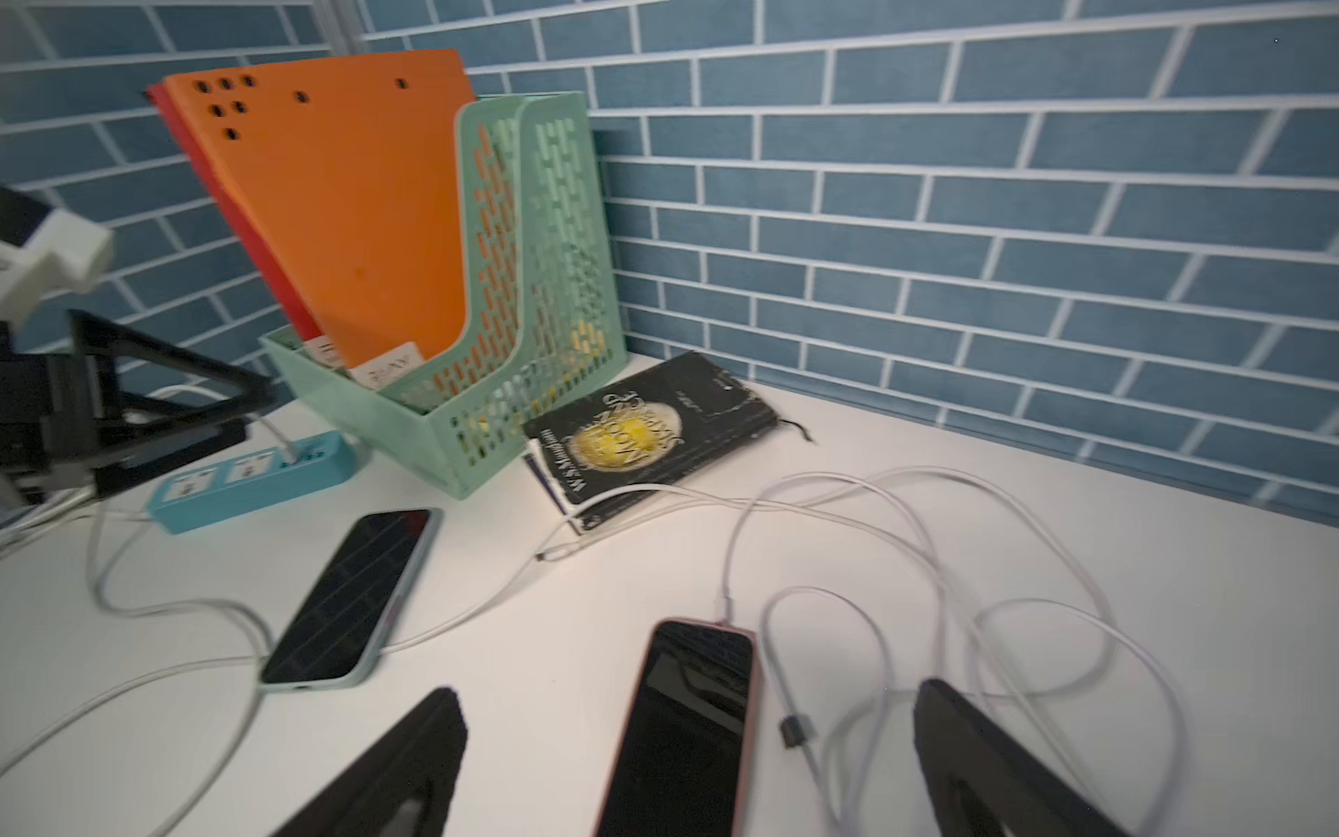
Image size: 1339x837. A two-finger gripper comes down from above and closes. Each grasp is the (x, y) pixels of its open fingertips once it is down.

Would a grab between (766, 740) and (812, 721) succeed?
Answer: Yes

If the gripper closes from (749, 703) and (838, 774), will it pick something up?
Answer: No

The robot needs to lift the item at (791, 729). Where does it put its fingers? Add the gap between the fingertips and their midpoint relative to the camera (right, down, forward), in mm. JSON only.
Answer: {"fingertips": [[767, 753], [814, 717]], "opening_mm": 35, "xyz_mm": [68, 166, 278]}

